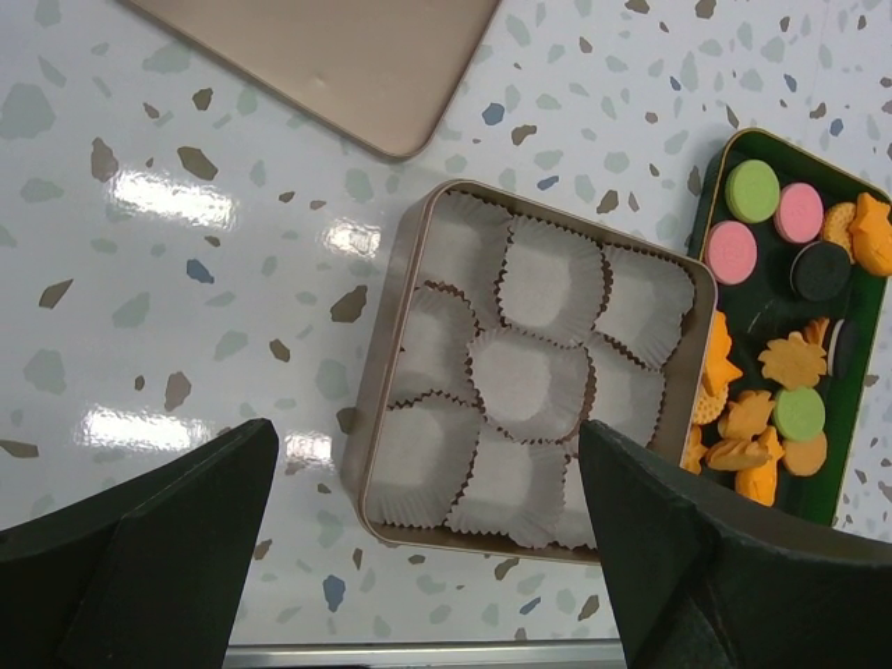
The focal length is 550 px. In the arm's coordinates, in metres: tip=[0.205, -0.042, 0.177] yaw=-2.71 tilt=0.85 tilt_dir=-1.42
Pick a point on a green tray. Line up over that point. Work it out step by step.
Green tray: pixel (763, 310)
Going straight down, the gripper lands at: (345, 371)
Error right in the picture ≈ 0.307 m
Error up in the picture ≈ 0.038 m
Picture right, in the arm's axes = (cos(yaw), sin(yaw)) = (cos(-2.71), sin(-2.71)) = (-0.908, -0.418)
Picture up, in the arm's axes = (-sin(yaw), cos(yaw)) = (0.418, -0.908)
Move = error right · picture right + error up · picture up = 0.307 · (-0.908, -0.418) + 0.038 · (0.418, -0.908) = (-0.263, -0.163) m
New position = tip + move = (0.205, -0.042) + (-0.263, -0.163) = (-0.058, -0.205) m
Length of the move = √((-0.263)² + (-0.163)²) = 0.309 m
Lined up already (within 0.02 m)? 0.309 ≥ 0.02, so no
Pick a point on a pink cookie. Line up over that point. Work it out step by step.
Pink cookie: pixel (732, 254)
Going straight down, the gripper lands at: (345, 371)
Error right in the picture ≈ 0.267 m
Error up in the picture ≈ 0.076 m
Picture right, in the arm's axes = (cos(yaw), sin(yaw)) = (cos(-2.71), sin(-2.71)) = (-0.908, -0.418)
Picture up, in the arm's axes = (-sin(yaw), cos(yaw)) = (0.418, -0.908)
Move = error right · picture right + error up · picture up = 0.267 · (-0.908, -0.418) + 0.076 · (0.418, -0.908) = (-0.211, -0.181) m
New position = tip + move = (0.205, -0.042) + (-0.211, -0.181) = (-0.006, -0.223) m
Length of the move = √((-0.211)² + (-0.181)²) = 0.278 m
Lined up already (within 0.02 m)? 0.278 ≥ 0.02, so no
